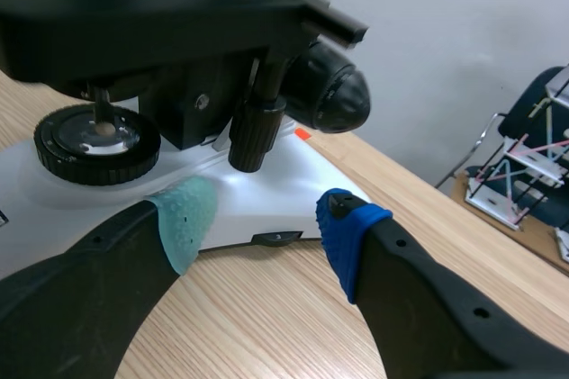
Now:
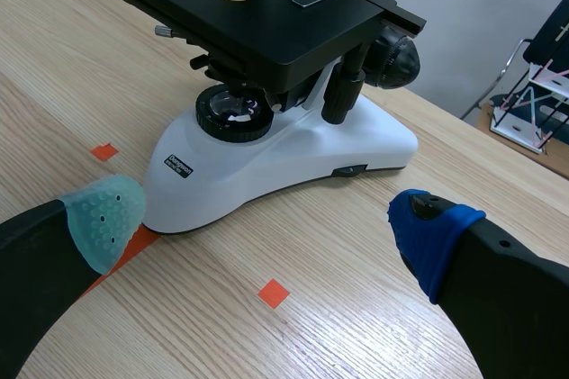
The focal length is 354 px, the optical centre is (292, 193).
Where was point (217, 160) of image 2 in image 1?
[49, 209]
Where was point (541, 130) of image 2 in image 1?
[517, 205]
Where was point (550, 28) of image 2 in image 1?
[524, 104]
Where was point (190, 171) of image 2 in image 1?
[4, 221]
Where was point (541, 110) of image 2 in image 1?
[516, 185]
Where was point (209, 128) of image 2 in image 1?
[51, 163]
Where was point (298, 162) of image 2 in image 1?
hidden
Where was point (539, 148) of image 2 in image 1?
[516, 224]
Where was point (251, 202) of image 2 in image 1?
hidden
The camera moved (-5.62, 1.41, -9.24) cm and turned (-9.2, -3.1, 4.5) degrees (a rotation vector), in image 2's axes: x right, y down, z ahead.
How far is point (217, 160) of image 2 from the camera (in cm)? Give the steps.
In image 1: (49, 209)
Lens distortion: small
Without the rotation = (49, 209) rotated by (9.2, 3.1, -4.5) degrees = (76, 170)
Parallax in x = 76 - 217 = -141 px
Pixels from centre = 76 - 292 = -216 px
Depth = (focal length * move right - pixels from centre * move ahead) / parallax = (354 * (-5.62) - (-216) * (-9.24)) / (-141) = (-1989.48 - 1995.84) / (-141) = -3985.32 / (-141) = 28.3 cm
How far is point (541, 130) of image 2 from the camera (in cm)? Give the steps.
In image 1: (517, 205)
Lens distortion: small
Without the rotation = (517, 205) rotated by (9.2, 3.1, -4.5) degrees = (546, 128)
Parallax in x = 546 - 541 = 5 px, too small to triangulate
Estimated depth: about 108.6 cm
